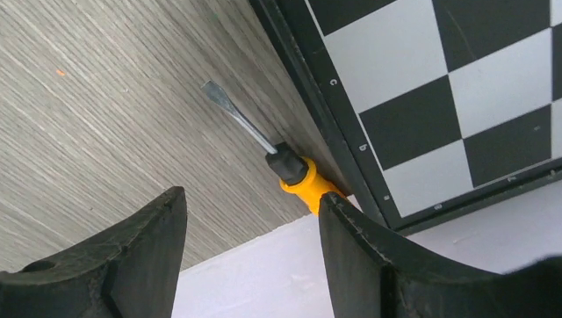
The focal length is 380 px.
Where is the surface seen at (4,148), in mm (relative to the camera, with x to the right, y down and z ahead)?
(-124, -4, 162)

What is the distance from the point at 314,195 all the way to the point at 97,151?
0.338 ft

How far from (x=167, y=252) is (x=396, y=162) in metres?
0.103

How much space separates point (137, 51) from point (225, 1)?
0.128 ft

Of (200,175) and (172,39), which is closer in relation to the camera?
(172,39)

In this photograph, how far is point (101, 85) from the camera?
149 mm

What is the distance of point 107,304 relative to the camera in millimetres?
71

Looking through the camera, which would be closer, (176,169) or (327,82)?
(327,82)

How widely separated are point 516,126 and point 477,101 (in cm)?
2.5

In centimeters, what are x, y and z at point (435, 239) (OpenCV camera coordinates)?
(8.3, 4.3, 21.1)

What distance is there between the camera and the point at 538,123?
16.2cm

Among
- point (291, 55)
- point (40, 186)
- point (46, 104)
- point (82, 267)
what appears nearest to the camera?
point (82, 267)

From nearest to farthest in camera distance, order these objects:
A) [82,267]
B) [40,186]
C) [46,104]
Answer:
[82,267] < [46,104] < [40,186]

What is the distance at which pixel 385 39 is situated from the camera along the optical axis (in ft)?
0.424

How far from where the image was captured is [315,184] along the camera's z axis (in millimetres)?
178

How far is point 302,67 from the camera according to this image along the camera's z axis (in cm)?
13.1

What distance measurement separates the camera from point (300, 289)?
0.795 feet

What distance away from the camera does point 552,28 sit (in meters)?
0.134

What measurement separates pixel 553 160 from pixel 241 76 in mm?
146

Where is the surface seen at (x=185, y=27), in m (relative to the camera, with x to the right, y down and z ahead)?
(-0.035, -0.049, 0.138)

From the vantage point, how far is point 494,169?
0.580 ft

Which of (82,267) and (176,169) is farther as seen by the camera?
(176,169)

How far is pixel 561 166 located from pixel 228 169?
15.5cm
